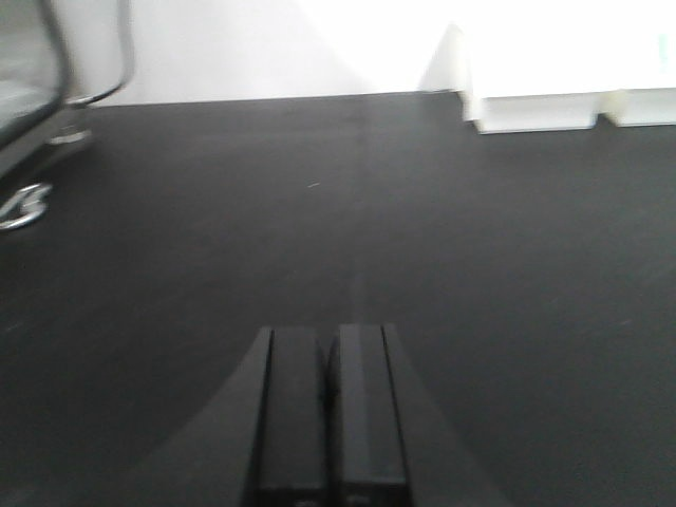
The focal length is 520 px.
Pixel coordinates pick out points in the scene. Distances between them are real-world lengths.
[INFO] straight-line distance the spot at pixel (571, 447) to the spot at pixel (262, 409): 24.5 centimetres
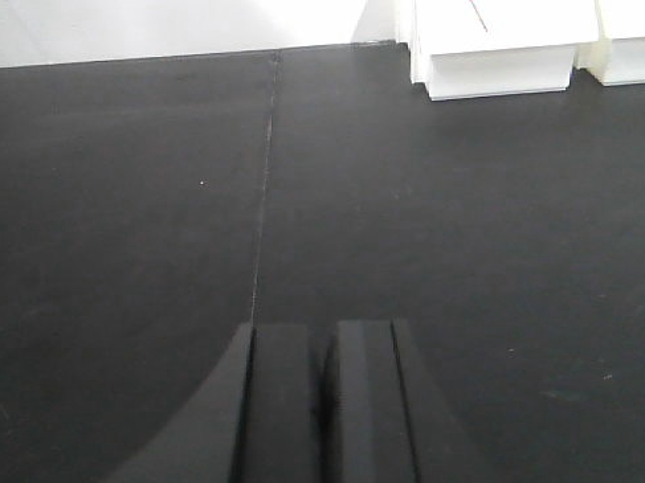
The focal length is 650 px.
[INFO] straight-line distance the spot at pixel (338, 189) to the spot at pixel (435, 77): 18.3 centimetres
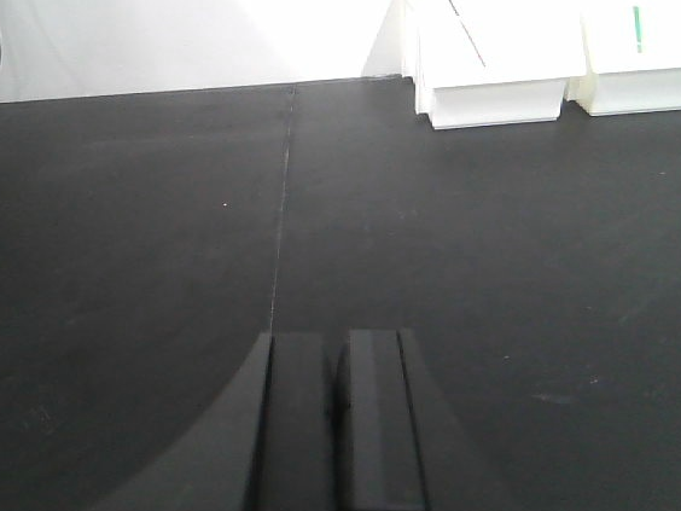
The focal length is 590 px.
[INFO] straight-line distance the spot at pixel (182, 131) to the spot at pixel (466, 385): 46.4 centimetres
